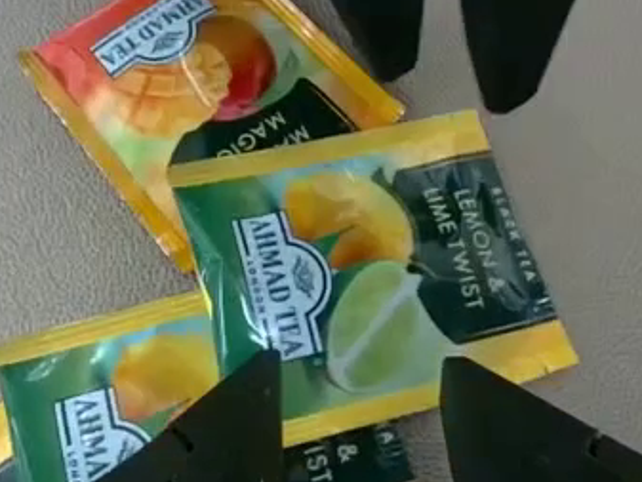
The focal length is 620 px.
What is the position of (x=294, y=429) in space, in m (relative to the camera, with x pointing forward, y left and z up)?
(0.116, 0.005, -0.036)

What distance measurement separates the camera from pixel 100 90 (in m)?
0.150

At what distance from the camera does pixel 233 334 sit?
4.74 inches

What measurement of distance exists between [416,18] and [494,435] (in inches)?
3.89

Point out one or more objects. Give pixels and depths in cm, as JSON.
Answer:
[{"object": "orange mango sachet", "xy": [204, 84], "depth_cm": 14.8}, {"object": "green lemon-and-lime sachet", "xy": [357, 256], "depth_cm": 13.0}]

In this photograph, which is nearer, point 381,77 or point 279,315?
point 279,315

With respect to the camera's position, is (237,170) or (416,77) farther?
(416,77)

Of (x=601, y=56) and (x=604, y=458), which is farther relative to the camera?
(x=601, y=56)

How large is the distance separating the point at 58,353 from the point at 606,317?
11.9 centimetres

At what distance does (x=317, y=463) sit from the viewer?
0.387 feet

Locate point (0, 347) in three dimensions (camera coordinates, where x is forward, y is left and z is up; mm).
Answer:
(124, 66, -22)

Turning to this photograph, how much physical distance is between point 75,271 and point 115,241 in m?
0.011

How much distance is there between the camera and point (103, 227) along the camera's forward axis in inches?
5.70

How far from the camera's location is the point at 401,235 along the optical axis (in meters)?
0.133

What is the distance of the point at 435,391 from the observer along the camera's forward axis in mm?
123

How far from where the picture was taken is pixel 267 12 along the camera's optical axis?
0.158 m

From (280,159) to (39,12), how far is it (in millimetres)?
85

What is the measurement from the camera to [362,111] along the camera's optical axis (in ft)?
0.482
